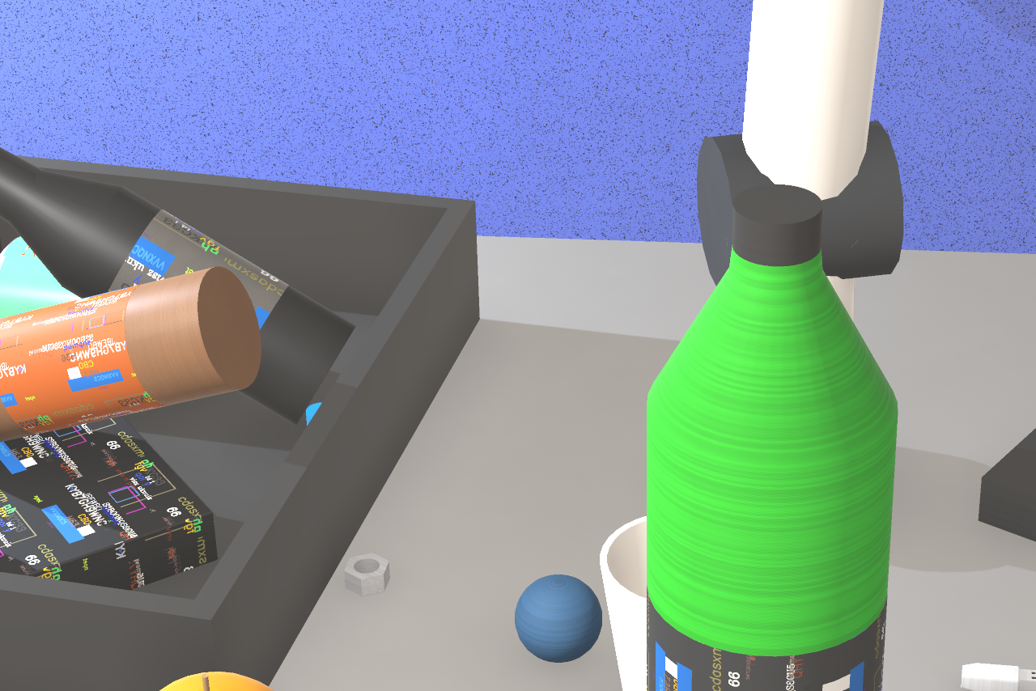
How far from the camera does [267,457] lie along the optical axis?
1.280 metres

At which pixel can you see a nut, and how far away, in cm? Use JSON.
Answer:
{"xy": [367, 574], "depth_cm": 117.4}

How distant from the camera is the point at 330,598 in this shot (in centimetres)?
117.6

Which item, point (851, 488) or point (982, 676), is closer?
point (851, 488)

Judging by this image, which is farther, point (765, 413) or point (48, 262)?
point (48, 262)

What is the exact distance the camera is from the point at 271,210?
1394 millimetres

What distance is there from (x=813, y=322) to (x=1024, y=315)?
1.931ft

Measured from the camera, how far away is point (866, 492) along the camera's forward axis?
2.801ft

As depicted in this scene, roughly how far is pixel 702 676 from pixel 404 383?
41.8 centimetres

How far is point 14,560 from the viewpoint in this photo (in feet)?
3.790

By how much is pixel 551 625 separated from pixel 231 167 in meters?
0.825

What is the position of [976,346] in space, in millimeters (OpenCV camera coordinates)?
(252, 1, 1366)

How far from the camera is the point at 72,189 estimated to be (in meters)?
1.246

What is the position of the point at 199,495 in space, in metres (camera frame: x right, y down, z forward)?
(-0.161, 0.076, 1.251)

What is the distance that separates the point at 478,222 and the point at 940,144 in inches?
13.54

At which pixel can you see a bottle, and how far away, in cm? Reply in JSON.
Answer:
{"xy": [770, 476], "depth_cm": 83.7}

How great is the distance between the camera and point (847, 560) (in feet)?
2.828

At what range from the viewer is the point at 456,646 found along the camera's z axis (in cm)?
114.1

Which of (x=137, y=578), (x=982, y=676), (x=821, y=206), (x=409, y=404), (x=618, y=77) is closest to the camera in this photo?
(x=821, y=206)
